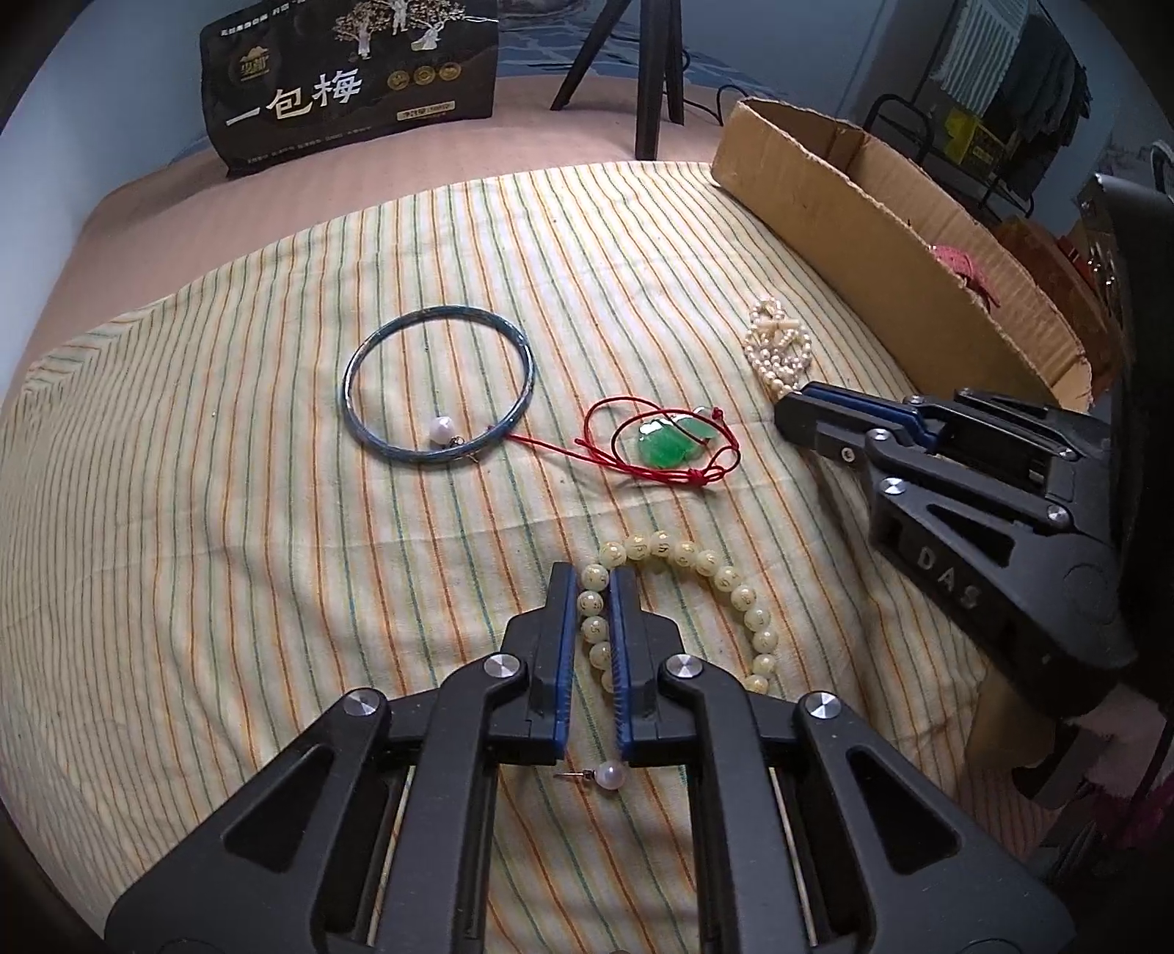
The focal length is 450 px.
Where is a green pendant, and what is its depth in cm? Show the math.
Pixel: (662, 445)
Edges: (637, 442), (707, 442)
Size in pixels = 707 - 637 = 70 px
Actual size ≈ 2.4 cm
Distance from the camera = focal length × actual size / size in pixels = 450 × 2.4 / 70 = 15.4 cm
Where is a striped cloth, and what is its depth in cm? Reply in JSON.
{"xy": [210, 561], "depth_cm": 10.7}
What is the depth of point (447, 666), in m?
0.11
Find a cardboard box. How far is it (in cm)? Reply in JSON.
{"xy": [841, 197], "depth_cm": 16.4}
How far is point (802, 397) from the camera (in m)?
0.15
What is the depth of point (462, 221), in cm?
19.3
